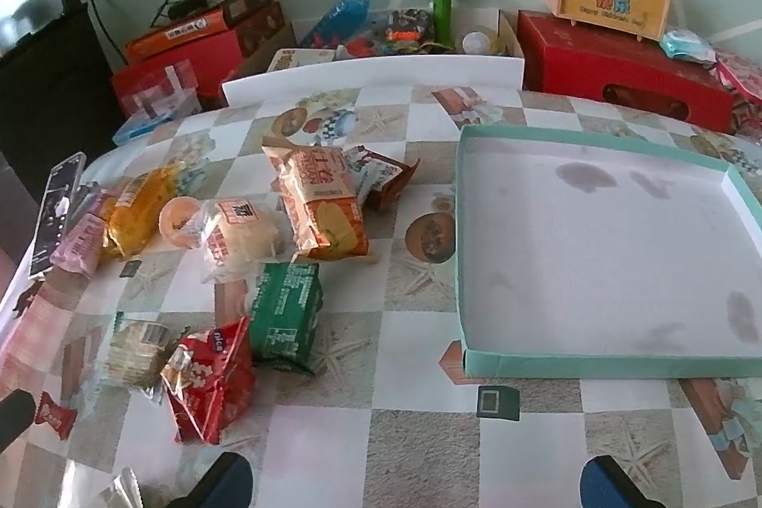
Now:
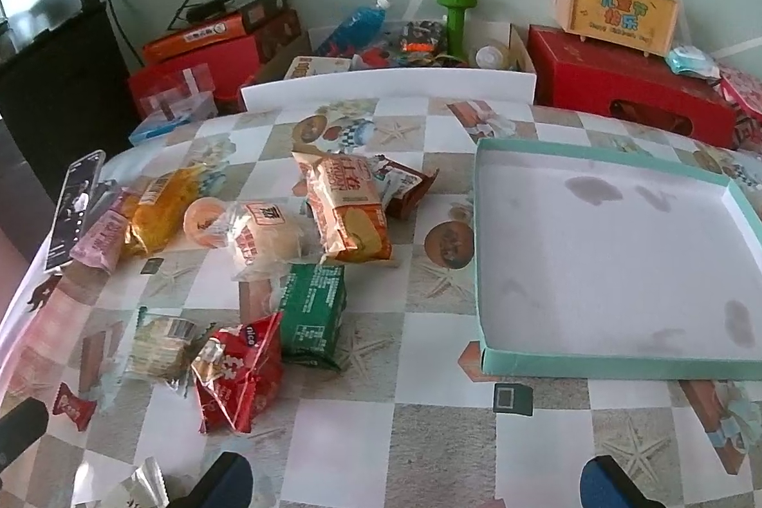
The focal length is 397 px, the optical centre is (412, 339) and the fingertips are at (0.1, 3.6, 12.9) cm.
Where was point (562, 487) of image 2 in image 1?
[552, 496]
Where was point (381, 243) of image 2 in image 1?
[357, 238]
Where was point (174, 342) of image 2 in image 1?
[148, 347]
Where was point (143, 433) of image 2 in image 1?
[121, 441]
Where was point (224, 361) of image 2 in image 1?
[192, 369]
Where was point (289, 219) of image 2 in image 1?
[264, 216]
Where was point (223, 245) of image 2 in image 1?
[197, 246]
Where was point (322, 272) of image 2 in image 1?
[296, 271]
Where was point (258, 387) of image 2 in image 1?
[227, 396]
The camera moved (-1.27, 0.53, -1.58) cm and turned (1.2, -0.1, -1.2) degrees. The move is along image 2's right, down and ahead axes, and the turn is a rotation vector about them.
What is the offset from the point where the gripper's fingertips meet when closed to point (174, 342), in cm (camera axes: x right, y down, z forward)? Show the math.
In image 1: (148, 347)
Lens distortion: too large to triangulate
Depth: about 24.9 cm
Right of the camera: about -17.2 cm
Down from the camera: about 0.2 cm
From the fingertips = (right, down, depth) - fingertips = (-17.2, 0.2, 24.9) - (0.1, 3.6, 12.9) = (-17.3, -3.4, 12.0) cm
Between the fingers? no
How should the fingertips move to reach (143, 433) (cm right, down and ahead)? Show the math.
In image 1: (121, 441)
Lens distortion: too large to triangulate
Depth: about 23.4 cm
Right of the camera: about -19.6 cm
Down from the camera: about 6.8 cm
From the fingertips = (right, down, depth) - fingertips = (-19.6, 6.8, 23.4) - (0.1, 3.6, 12.9) = (-19.7, 3.2, 10.5) cm
Between the fingers? no
